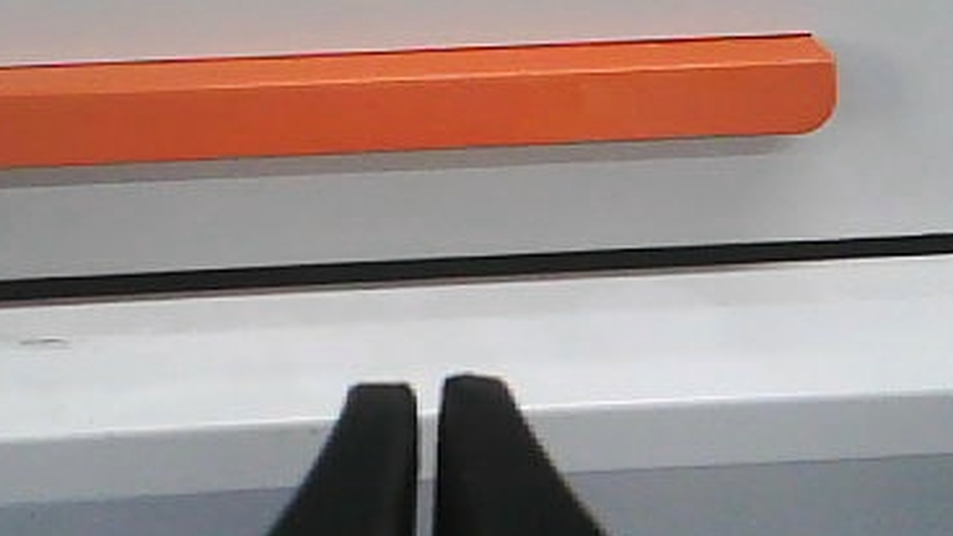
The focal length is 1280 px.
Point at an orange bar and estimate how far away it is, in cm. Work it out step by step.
Position in the image: (716, 86)
Edge pixels: (213, 59), (217, 155)
Apparent size = sqrt((217 - 213)^2 + (155 - 59)^2) = 96 px
Real size: about 2.7 cm
Distance from the camera = focal length * real size / apparent size = 1280 * 2.7 / 96 = 36.0 cm
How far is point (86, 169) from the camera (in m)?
0.36
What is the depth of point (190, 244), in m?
0.38
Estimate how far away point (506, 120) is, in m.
0.35
